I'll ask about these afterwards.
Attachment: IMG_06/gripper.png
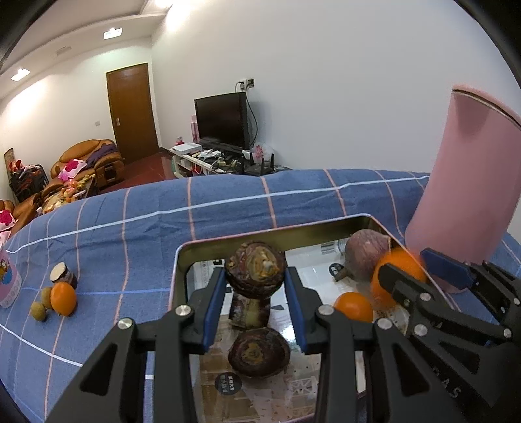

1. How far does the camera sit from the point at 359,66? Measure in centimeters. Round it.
Close to 66 cm.
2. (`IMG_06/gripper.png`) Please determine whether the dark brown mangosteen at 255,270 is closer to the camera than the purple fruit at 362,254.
yes
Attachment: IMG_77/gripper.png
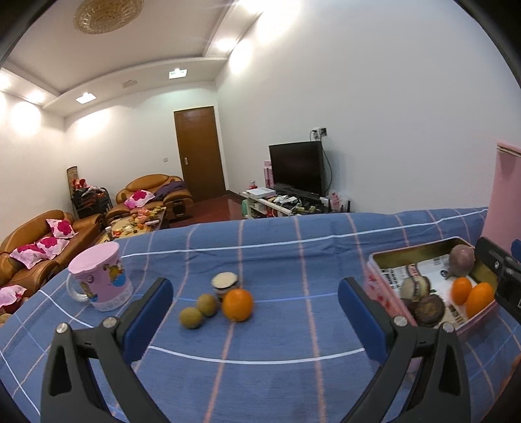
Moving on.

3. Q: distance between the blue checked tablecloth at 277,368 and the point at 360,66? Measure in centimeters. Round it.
The distance is about 157 cm.
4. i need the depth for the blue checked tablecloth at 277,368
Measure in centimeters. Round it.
I'd estimate 15 cm.
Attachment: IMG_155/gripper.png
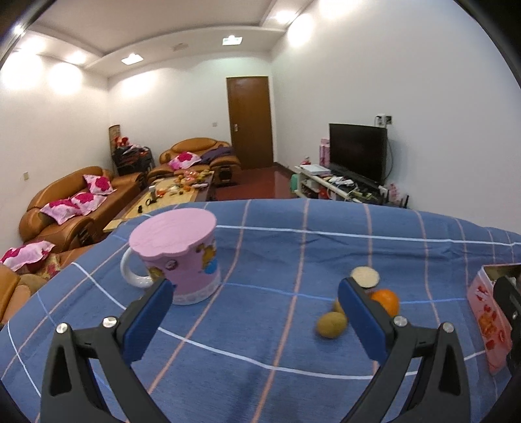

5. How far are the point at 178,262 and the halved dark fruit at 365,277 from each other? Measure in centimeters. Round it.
The distance is about 19 cm.
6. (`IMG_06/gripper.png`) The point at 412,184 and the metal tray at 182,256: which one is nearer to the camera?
Going with the metal tray at 182,256.
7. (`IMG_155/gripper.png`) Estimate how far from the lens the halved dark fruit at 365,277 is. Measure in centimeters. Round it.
Somewhere near 19 cm.
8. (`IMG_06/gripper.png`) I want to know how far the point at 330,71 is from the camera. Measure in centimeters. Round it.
Approximately 79 cm.
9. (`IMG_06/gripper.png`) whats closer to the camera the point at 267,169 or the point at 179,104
The point at 267,169.
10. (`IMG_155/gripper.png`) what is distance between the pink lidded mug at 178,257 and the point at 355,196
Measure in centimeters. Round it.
The distance is about 144 cm.
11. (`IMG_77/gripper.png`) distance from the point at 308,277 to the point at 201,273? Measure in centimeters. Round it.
I'd say 16 cm.
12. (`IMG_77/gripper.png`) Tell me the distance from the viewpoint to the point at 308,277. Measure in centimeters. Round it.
26 cm, roughly.
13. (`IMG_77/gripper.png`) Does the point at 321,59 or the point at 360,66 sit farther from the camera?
That would be the point at 321,59.
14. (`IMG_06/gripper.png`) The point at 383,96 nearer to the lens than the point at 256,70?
yes
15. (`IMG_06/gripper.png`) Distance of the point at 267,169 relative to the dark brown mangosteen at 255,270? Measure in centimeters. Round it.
Approximately 120 cm.
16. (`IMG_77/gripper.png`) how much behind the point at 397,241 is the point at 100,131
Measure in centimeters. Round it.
268 cm, approximately.
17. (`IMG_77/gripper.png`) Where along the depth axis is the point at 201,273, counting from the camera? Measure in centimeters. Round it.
Approximately 30 cm.
